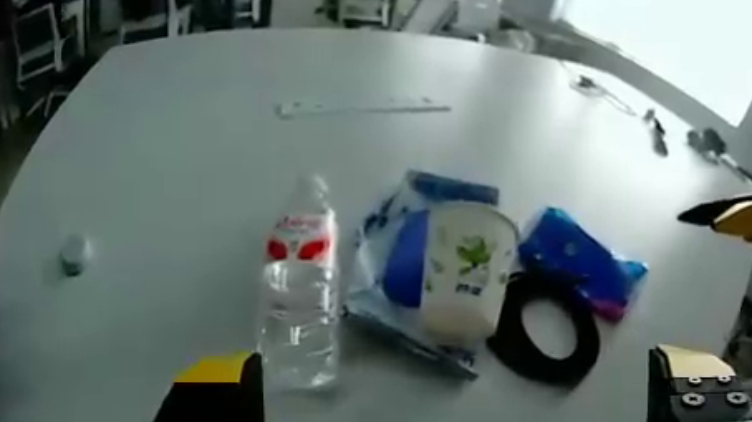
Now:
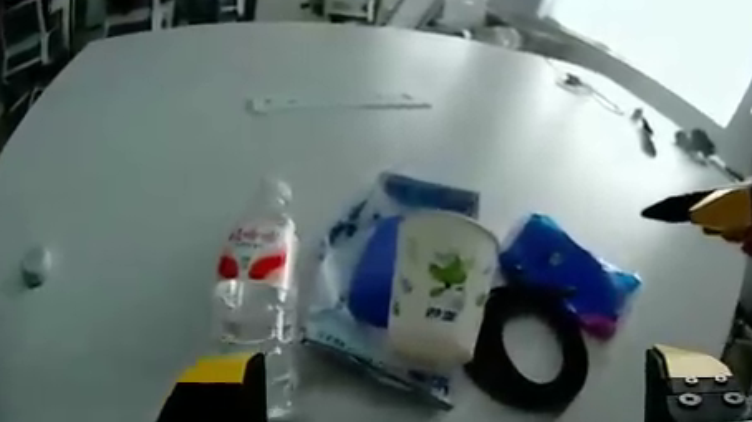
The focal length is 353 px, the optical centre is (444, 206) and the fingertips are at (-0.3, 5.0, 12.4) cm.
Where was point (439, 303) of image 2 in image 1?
[467, 280]
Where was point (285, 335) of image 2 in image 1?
[330, 309]
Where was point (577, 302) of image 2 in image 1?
[589, 288]
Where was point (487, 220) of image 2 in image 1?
[507, 212]
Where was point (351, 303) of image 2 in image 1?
[385, 286]
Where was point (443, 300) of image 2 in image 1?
[470, 278]
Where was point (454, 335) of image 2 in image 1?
[480, 308]
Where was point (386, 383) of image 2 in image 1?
[419, 353]
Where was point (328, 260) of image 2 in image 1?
[363, 248]
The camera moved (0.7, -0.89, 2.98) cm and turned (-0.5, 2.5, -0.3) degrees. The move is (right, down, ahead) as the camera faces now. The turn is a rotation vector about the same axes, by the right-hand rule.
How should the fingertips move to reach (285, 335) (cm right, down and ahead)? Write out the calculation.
In image 1: (330, 309)
Lens distortion: too large to triangulate
Estimated depth ~ 17.0 cm
Right of the camera ~ -8.7 cm
Down from the camera ~ 7.0 cm
From the fingertips = (right, down, depth) - fingertips = (-8.7, 7.0, 17.0) - (-0.3, 5.0, 12.4) = (-8.4, 2.0, 4.6) cm
Between the fingers? no
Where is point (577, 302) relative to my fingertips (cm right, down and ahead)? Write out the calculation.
In image 1: (589, 288)
Lens distortion: small
With the camera's turn undone = (589, 288) rotated by (0.5, -2.5, 0.3) degrees = (571, 284)
Shift in y = 284 - 302 = -18 px
Pixels from centre = 284 - 206 = 78 px
Depth = (focal length * move down - pixels from centre * move ahead) / shift = (353 * (-0.89) - 78 * 2.98) / (-18) = (-314.17 - 232.44) / (-18) = -546.61 / (-18) = 30.4 cm
Right of the camera ~ 12.4 cm
Down from the camera ~ 8.9 cm
From the fingertips = (right, down, depth) - fingertips = (12.4, 8.9, 30.4) - (-0.3, 5.0, 12.4) = (12.7, 3.9, 18.0) cm
Between the fingers? no
